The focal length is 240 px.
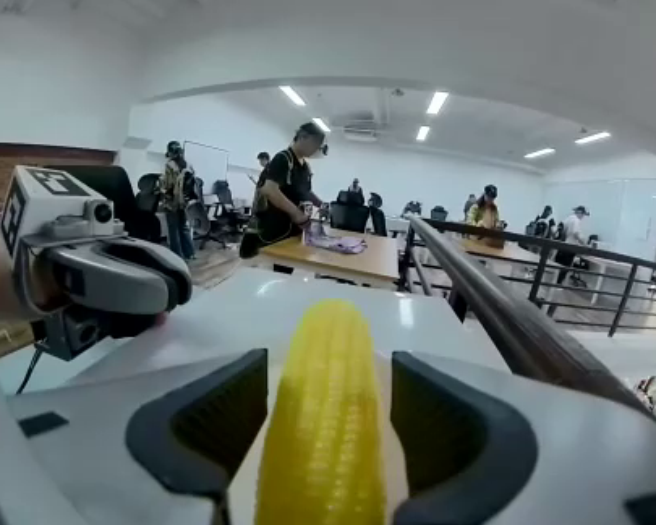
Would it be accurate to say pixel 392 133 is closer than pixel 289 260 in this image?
No

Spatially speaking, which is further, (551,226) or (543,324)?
(551,226)

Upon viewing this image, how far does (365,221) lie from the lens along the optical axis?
2.853m

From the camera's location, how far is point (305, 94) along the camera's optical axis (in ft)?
12.684

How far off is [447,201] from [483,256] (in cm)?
299.7

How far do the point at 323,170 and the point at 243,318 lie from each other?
520.0 cm

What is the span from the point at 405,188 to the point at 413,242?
3.247 meters

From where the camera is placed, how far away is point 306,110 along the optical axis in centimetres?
428.7

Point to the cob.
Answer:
(321, 454)

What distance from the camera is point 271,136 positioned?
16.778 ft

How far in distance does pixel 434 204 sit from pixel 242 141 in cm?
426.8

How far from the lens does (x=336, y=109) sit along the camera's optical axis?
4.193m

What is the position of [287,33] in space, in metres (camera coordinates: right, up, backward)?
(-0.383, 2.095, -1.657)

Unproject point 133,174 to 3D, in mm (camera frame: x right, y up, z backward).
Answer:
(-2693, 1135, -2694)

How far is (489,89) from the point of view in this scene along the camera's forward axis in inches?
56.67

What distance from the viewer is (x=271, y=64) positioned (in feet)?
5.861

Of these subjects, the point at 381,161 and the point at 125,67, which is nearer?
the point at 125,67

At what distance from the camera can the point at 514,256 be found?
2.107 metres
